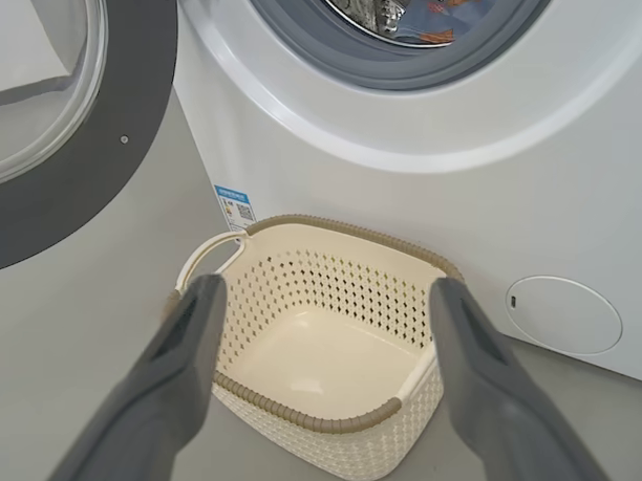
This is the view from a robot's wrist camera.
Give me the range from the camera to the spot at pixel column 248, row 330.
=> About 639 millimeters.
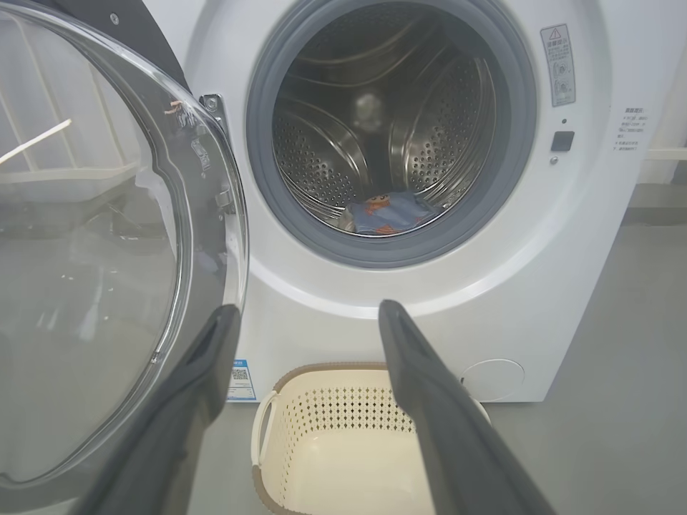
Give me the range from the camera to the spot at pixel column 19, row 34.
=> About 161 millimeters.
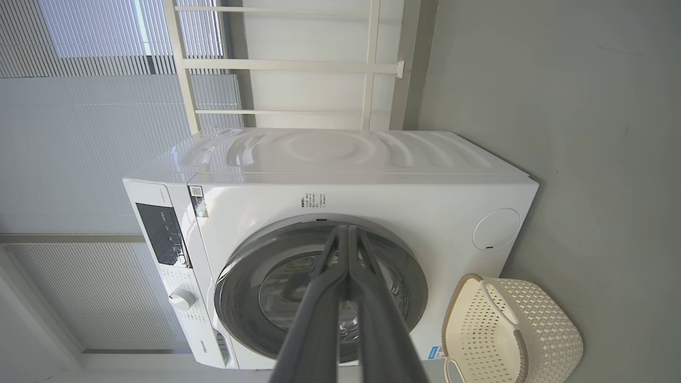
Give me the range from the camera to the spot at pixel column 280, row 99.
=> About 1197 millimeters.
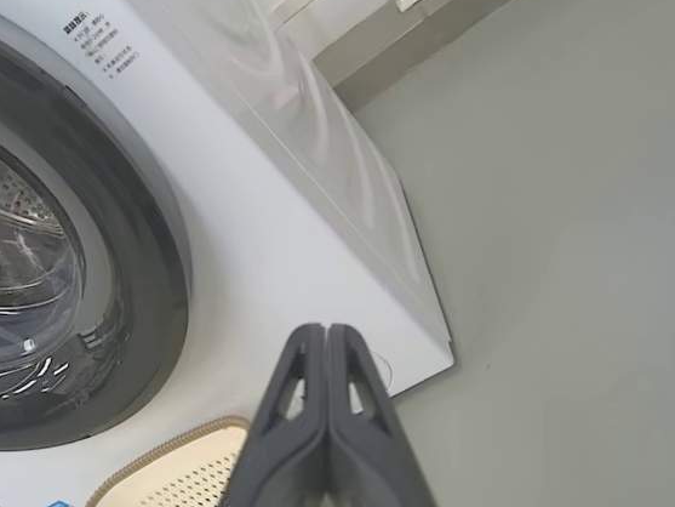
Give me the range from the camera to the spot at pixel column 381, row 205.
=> About 697 millimeters.
